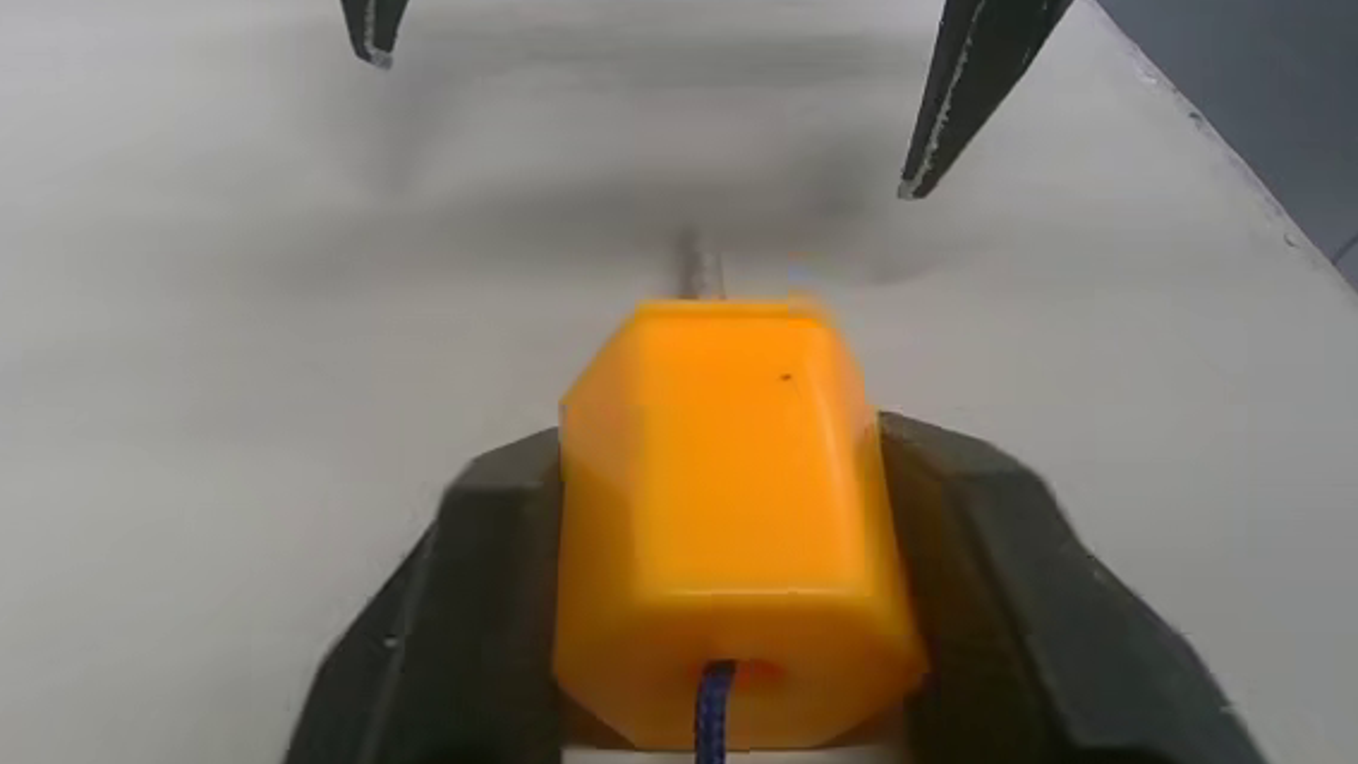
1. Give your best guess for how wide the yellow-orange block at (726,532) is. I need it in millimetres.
28 millimetres or so.
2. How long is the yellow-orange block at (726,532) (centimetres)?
Looks like 4.1 centimetres.
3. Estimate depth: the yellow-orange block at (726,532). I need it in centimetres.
It's roughly 7.4 centimetres from the lens.
